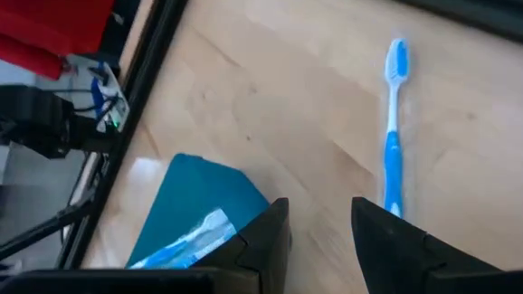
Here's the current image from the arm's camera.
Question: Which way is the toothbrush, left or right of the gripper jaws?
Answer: right

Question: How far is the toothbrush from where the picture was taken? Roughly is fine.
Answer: roughly 20 centimeters

